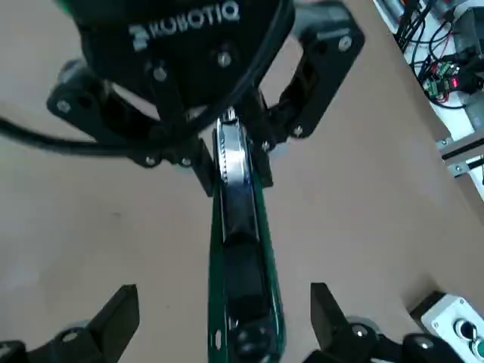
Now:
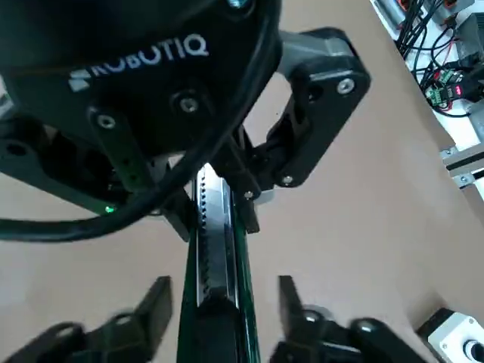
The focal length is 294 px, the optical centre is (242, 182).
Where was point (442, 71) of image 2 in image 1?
[439, 64]
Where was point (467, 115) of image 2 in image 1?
[463, 107]
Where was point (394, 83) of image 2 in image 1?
[392, 75]
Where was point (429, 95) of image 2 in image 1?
[426, 87]
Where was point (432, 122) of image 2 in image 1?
[428, 114]
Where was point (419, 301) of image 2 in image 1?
[413, 284]
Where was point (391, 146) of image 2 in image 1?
[388, 136]
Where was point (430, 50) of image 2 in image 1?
[428, 43]
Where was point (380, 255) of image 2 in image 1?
[377, 241]
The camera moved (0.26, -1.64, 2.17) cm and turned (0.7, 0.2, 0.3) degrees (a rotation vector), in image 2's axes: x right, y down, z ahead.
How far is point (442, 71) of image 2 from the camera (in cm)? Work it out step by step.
Same point in image 1: (439, 64)
Lens distortion: small
Without the rotation = (439, 64) rotated by (-0.7, -0.2, -0.3) degrees = (436, 67)
Disparity in x = 436 − 442 = -6 px, too small to triangulate
Depth by eye ≈ 62.1 cm
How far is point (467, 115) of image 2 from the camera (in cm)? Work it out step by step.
Same point in image 1: (463, 107)
Lens distortion: small
Without the rotation = (463, 107) rotated by (-0.7, -0.2, -0.3) degrees = (460, 110)
Disparity in x = 460 − 467 = -7 px, too small to triangulate
Depth by eye ≈ 61.3 cm
